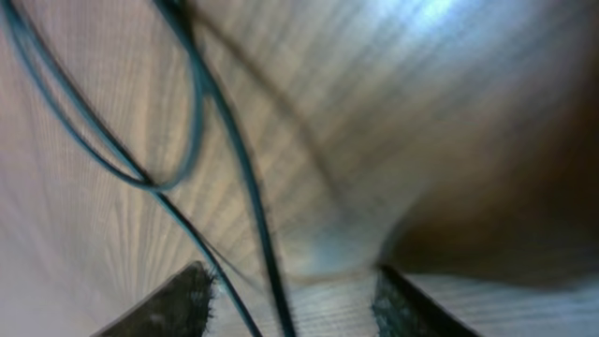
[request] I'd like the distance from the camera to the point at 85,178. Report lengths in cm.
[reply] around 21.6 centimeters
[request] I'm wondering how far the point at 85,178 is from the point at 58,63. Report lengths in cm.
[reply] around 9.7 centimeters
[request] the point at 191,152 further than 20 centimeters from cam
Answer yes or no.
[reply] no
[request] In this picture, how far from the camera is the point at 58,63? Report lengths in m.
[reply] around 0.147 meters
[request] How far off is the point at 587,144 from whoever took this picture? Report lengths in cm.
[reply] around 5.5 centimeters
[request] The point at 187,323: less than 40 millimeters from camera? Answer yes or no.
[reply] no
